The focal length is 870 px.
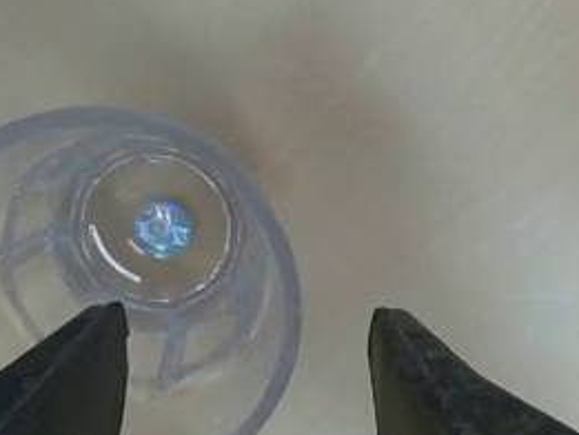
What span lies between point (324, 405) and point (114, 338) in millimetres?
86

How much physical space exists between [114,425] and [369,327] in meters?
0.09

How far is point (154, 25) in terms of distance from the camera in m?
0.20

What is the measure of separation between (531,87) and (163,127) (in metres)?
0.09

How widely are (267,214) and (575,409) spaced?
9.1 cm

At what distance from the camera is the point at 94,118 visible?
0.20 meters

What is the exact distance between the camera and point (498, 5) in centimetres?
19.9

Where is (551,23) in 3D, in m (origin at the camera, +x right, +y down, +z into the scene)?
(0.060, -0.044, 0.199)

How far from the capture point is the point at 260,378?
213mm

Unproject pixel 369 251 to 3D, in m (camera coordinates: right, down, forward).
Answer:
(0.019, 0.008, 0.208)

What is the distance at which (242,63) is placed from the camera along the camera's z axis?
0.20m

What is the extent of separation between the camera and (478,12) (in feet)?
0.65

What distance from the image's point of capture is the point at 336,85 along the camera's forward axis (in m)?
0.20

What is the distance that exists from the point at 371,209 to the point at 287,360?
0.04 metres

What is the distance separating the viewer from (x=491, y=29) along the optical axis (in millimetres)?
200

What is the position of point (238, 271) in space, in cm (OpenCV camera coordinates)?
(-1.2, 1.3, 20.8)

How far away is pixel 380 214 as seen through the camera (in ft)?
0.68

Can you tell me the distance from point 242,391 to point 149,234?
0.149ft
